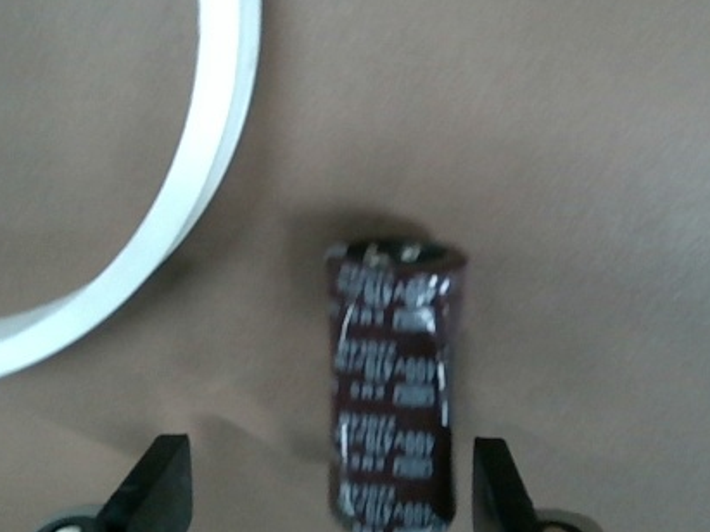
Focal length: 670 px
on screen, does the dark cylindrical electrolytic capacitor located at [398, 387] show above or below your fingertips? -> The dark cylindrical electrolytic capacitor located at [398, 387] appears above the fingertips in the 2D image.
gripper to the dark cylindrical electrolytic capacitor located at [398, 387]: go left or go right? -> Right, I think.
